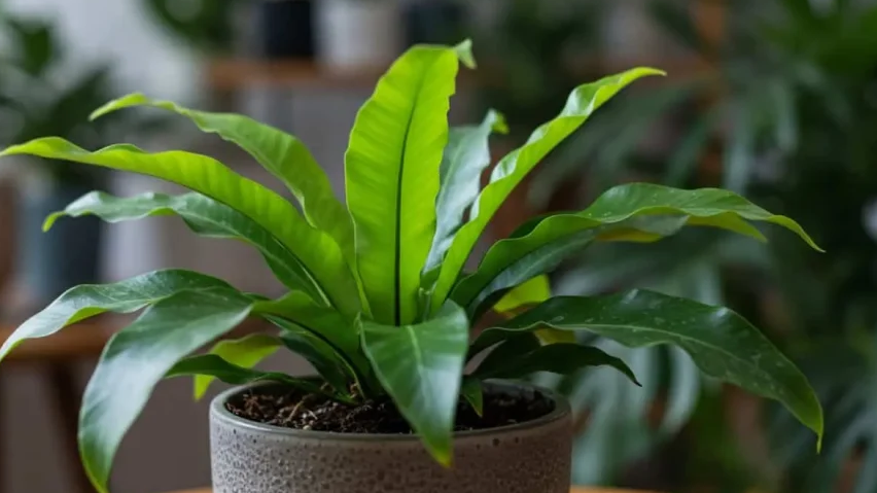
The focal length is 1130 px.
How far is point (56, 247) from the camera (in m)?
1.485
